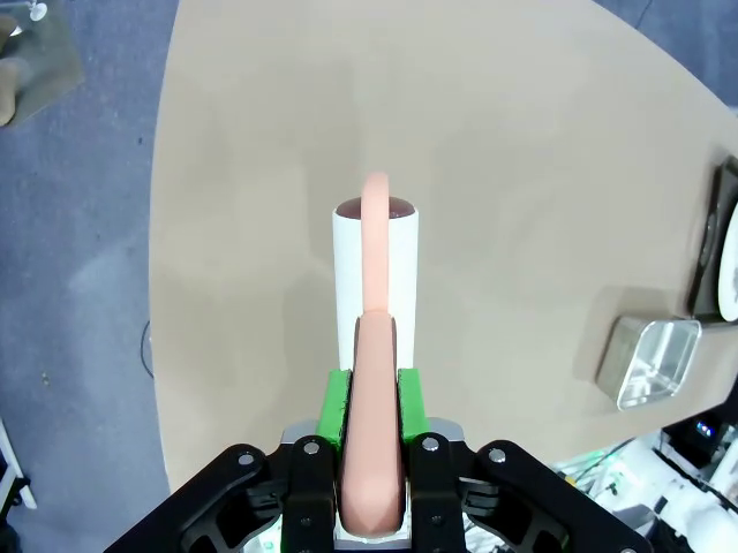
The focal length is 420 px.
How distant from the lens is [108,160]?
1003mm

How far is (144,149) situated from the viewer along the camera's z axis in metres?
1.027

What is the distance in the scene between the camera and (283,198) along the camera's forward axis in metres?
0.318

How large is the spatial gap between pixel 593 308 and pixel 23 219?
1.422 meters

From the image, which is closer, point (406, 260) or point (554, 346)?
point (406, 260)

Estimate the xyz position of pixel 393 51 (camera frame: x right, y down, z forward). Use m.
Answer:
(0.021, -0.190, 0.307)

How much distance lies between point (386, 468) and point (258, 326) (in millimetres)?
249

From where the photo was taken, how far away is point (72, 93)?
2.960ft

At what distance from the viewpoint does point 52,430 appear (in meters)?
1.157

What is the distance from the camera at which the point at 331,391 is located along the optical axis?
0.484 feet

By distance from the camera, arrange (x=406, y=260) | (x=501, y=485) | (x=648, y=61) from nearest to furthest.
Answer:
(x=501, y=485), (x=406, y=260), (x=648, y=61)

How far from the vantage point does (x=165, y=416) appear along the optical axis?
13.45 inches

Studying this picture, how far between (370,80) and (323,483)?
299 millimetres

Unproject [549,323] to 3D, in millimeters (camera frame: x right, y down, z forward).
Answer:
(205, 45, 442)

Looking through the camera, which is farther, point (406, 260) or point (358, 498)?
point (406, 260)

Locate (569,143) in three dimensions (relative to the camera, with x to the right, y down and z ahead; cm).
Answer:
(20.7, -14.4, 38.2)

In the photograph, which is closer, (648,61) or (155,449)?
(648,61)

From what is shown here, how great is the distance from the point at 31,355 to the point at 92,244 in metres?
0.476

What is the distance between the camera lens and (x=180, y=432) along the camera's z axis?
351mm

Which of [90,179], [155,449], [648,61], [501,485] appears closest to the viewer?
[501,485]

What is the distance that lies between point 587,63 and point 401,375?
1.324ft

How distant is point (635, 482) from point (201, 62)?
113.1 cm

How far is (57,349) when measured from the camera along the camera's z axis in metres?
1.098
